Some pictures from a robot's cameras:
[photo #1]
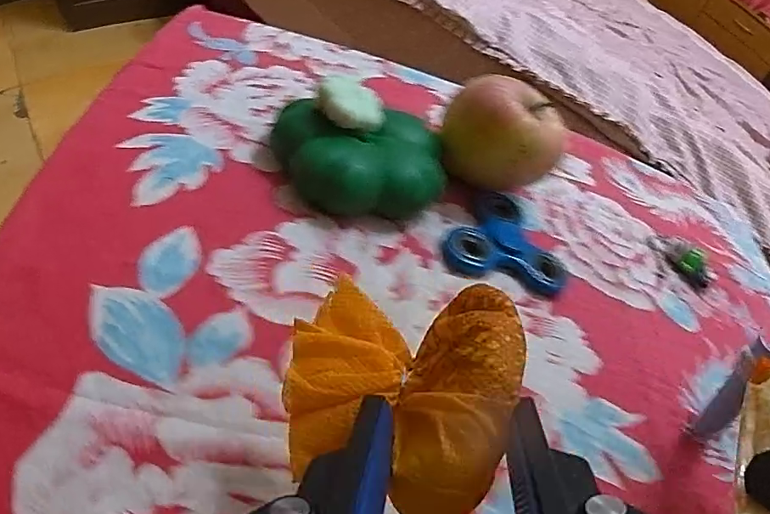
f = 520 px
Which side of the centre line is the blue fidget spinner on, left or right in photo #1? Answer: Right.
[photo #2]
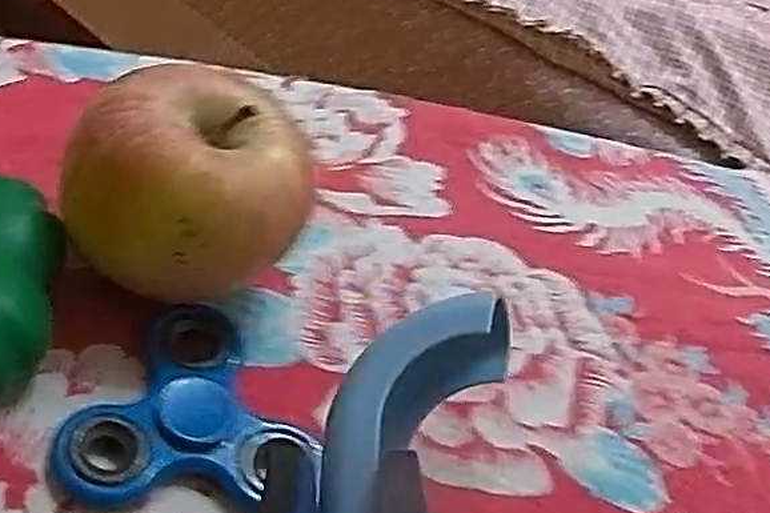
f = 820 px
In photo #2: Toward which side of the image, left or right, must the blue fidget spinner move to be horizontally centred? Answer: Right.
